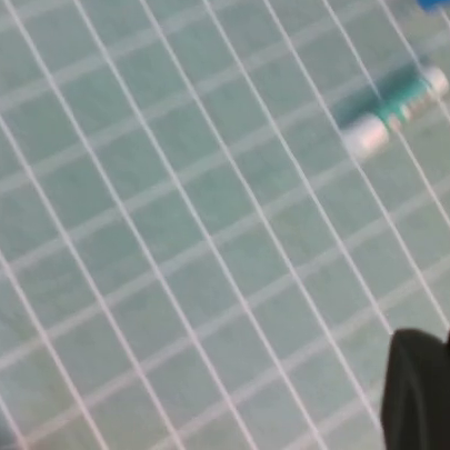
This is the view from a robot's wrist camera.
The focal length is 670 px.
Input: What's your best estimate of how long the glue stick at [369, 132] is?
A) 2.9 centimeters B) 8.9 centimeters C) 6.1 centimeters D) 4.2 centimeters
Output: B) 8.9 centimeters
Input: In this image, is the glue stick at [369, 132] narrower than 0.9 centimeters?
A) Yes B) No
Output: B) No
